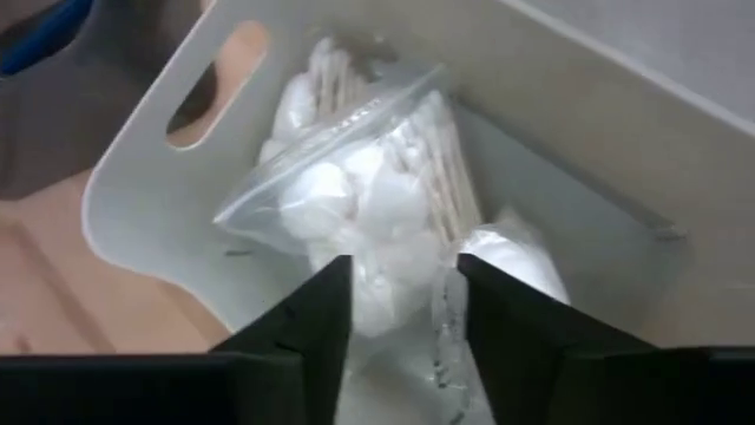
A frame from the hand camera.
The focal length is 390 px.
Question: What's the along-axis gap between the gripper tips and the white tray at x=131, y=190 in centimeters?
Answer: 3.8 centimeters

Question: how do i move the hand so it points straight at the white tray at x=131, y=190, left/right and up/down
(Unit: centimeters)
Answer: Left by 10.0 centimeters; up by 1.3 centimeters

